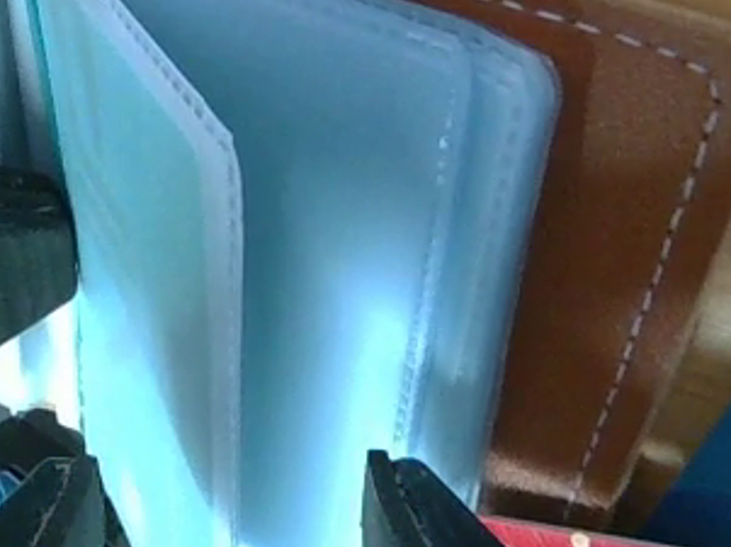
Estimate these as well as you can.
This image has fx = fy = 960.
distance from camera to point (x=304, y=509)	11.7 centimetres
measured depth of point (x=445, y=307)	8.7 centimetres
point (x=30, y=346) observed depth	14.8 centimetres
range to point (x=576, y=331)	8.9 centimetres
